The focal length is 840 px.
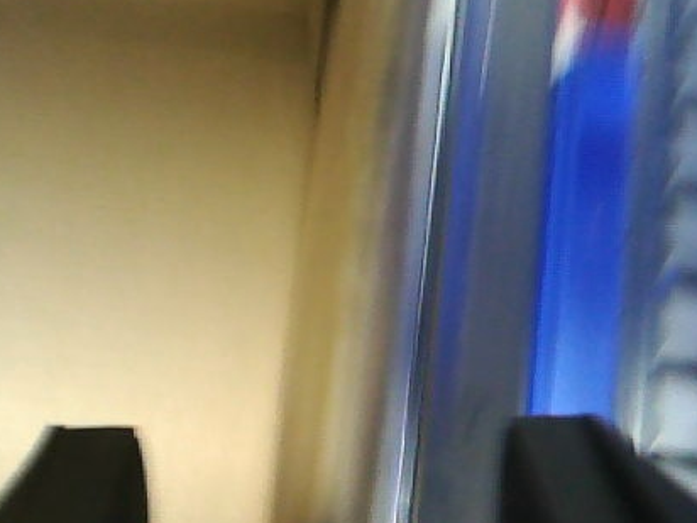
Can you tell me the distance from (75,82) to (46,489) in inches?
9.43

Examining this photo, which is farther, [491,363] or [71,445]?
[491,363]

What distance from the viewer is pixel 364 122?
0.213 metres

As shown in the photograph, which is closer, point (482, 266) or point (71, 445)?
point (71, 445)

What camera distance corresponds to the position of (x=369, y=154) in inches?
8.86

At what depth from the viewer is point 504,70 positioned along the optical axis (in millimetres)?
323

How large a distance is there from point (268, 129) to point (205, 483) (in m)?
0.125

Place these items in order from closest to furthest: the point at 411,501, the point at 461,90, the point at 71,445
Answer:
the point at 71,445, the point at 411,501, the point at 461,90

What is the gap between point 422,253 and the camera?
0.291 meters

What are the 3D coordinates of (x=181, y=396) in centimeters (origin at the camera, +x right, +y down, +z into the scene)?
(-5.6, 4.5, 28.1)

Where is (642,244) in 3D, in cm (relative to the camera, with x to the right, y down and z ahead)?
(11.6, -0.7, 34.1)

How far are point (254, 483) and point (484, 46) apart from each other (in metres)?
0.182

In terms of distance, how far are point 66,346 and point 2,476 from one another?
0.152ft

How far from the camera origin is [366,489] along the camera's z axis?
25.8 centimetres

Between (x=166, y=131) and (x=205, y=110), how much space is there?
16 millimetres

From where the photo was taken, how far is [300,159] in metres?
0.302

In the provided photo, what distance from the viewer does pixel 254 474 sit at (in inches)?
10.71

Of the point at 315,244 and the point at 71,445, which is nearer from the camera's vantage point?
the point at 71,445

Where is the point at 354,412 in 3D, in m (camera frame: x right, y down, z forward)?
(0.002, 0.045, 0.254)

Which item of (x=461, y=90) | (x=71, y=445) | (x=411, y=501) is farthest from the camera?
(x=461, y=90)

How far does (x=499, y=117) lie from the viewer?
31.7cm

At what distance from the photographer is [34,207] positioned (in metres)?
0.294

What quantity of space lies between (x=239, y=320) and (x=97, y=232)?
6.0 cm
